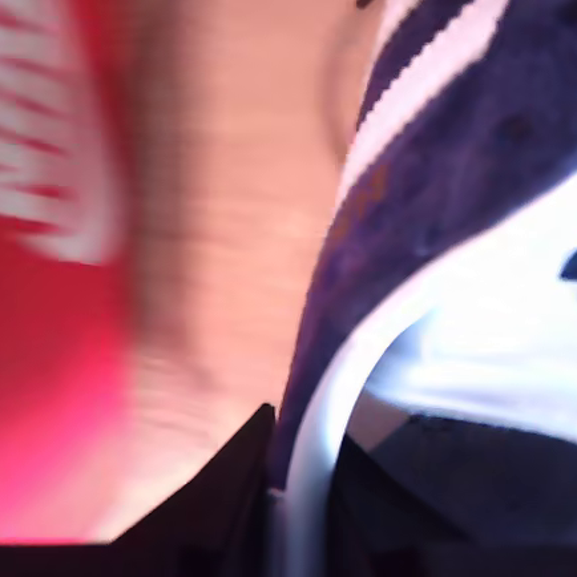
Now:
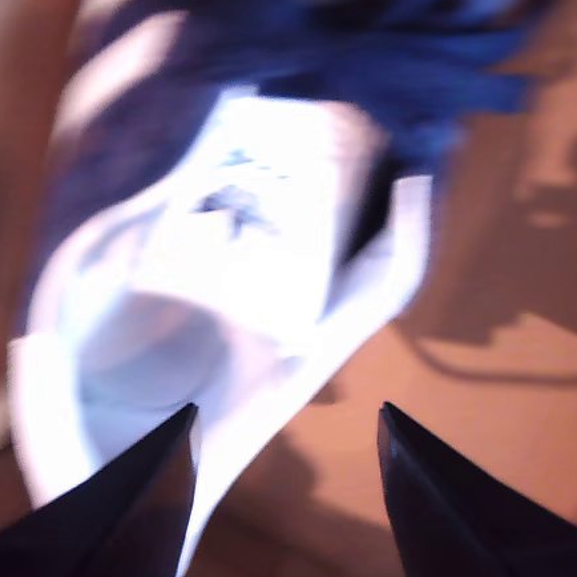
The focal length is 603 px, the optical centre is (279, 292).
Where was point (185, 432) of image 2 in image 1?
on the gripper
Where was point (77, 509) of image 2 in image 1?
on the gripper
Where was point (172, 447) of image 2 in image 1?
on the gripper
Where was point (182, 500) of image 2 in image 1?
on the gripper
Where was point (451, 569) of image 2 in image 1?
on the gripper
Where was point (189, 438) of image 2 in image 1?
on the gripper
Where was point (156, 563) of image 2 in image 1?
on the gripper
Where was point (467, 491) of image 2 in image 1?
on the gripper
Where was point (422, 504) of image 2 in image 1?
on the gripper
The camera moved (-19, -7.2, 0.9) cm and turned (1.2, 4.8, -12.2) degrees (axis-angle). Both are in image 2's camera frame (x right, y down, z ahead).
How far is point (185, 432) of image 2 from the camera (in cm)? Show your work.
In image 1: it moves with the camera, so can't triangulate
Depth by eye ≈ 11.4 cm
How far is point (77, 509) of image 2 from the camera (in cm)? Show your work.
In image 1: it moves with the camera, so can't triangulate
Depth by eye ≈ 8.7 cm
